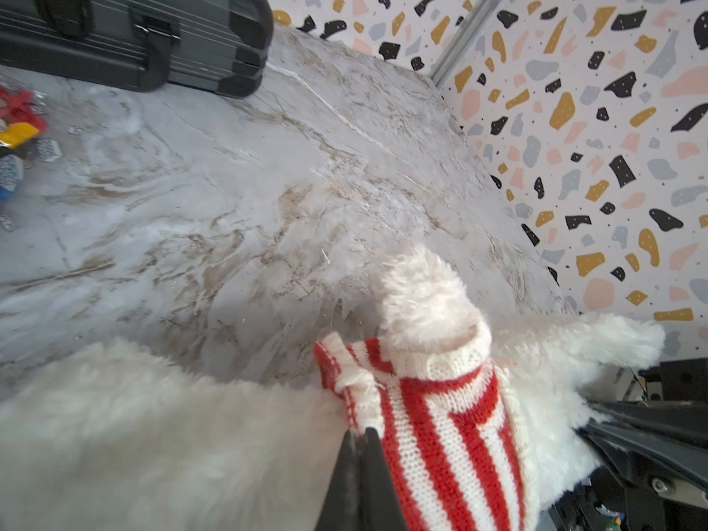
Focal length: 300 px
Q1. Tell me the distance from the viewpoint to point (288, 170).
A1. 35.8 centimetres

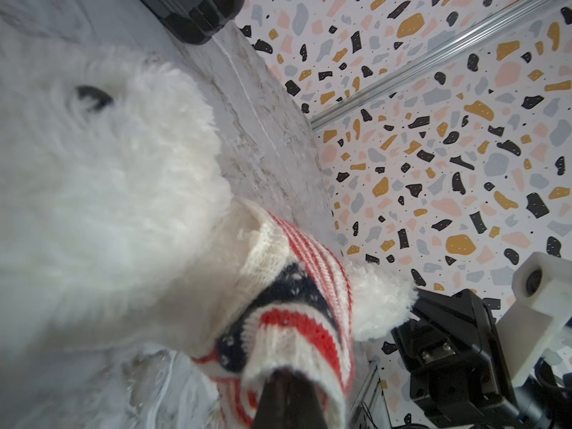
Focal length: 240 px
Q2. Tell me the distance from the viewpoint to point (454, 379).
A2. 18.5 centimetres

